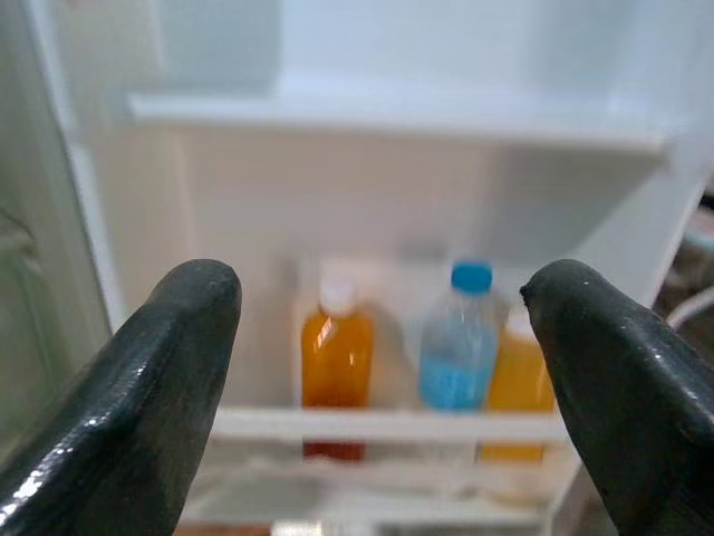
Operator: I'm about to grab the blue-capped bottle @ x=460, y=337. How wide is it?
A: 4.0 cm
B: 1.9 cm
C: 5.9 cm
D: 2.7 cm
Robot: C
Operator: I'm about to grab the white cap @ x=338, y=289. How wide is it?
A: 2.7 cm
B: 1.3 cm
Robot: A
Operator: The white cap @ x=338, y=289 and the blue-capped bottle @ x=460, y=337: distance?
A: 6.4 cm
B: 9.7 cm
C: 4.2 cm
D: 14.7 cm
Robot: B
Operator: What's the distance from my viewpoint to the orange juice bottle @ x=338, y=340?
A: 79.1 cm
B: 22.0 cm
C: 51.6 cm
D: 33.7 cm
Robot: D
